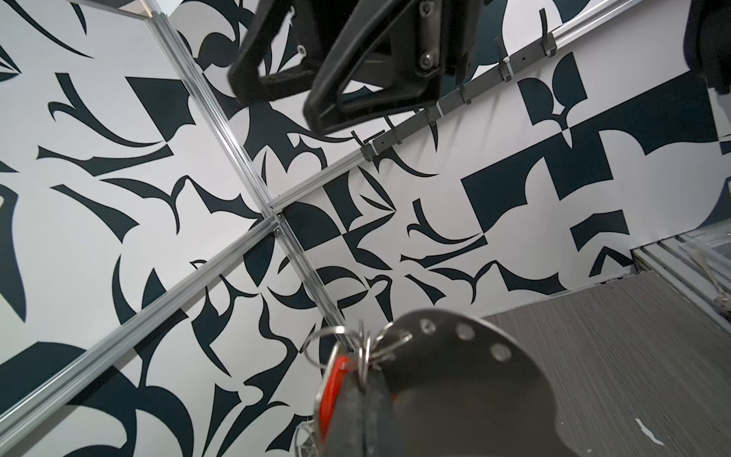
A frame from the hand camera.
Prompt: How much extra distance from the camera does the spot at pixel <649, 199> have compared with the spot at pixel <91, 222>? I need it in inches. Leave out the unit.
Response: 6.2

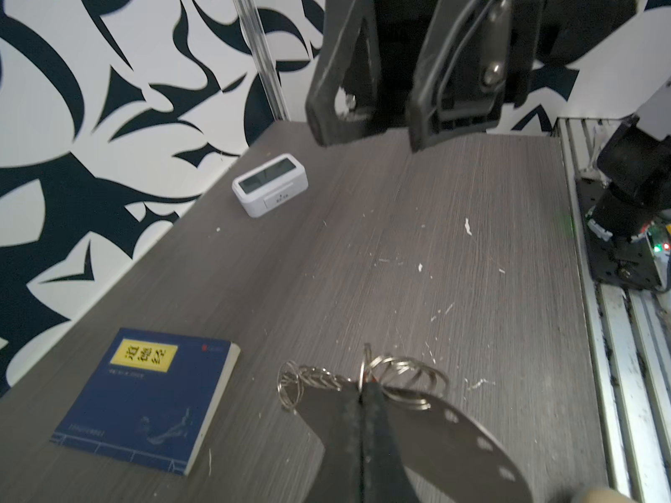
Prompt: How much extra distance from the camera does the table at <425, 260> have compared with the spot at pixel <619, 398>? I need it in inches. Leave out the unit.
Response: 5.8

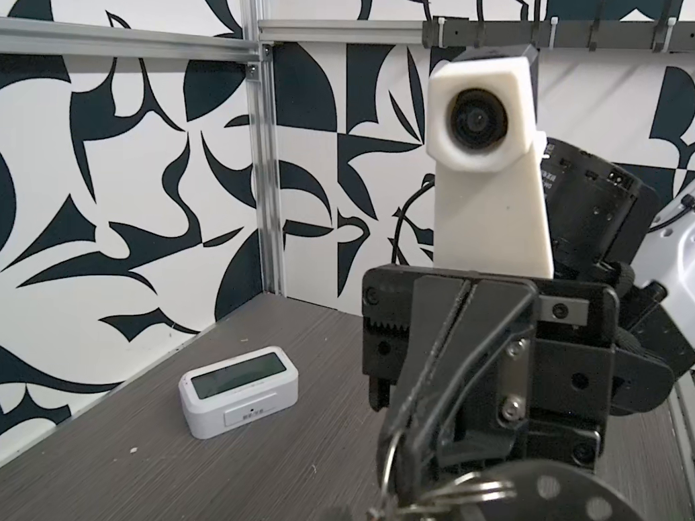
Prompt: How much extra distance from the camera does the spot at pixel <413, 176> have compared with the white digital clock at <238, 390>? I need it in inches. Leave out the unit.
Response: 7.9

